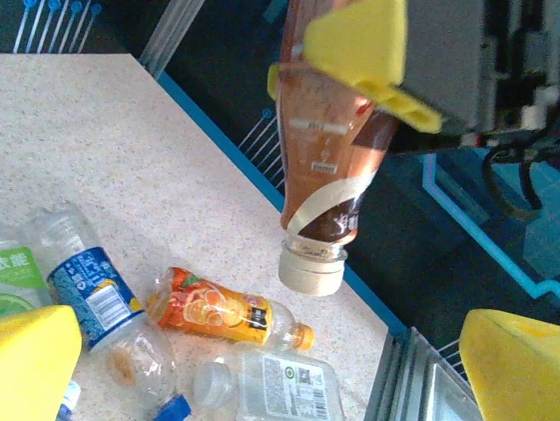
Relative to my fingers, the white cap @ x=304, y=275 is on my right.
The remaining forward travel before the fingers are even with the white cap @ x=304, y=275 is 7.9 centimeters.
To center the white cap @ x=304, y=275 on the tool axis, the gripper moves 1.7 centimeters to the right and 5.0 centimeters down.
